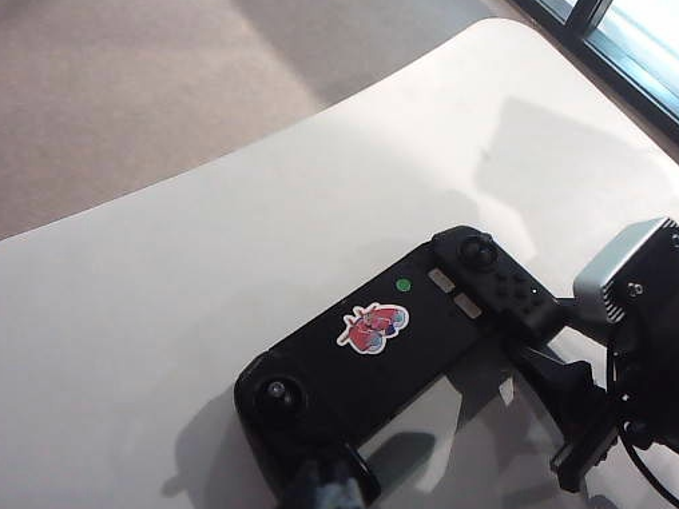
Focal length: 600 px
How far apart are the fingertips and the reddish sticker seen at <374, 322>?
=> Around 0.306 metres, I'd say.
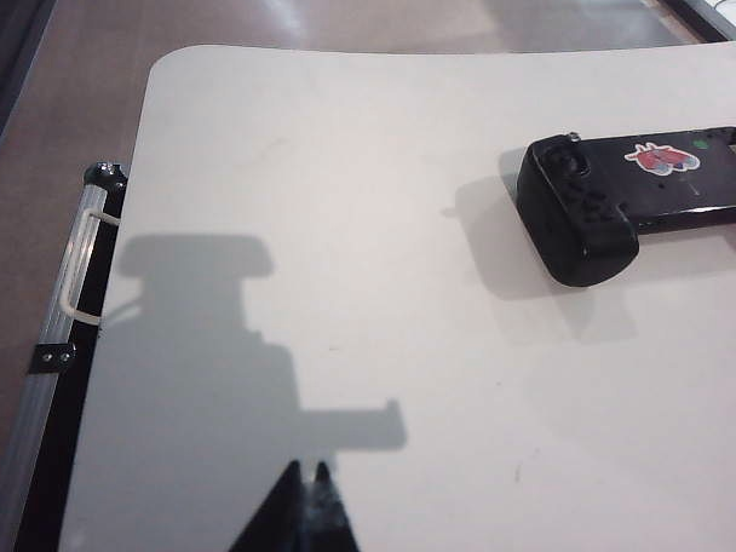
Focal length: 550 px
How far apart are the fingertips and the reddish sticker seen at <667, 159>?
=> Around 0.384 metres, I'd say.
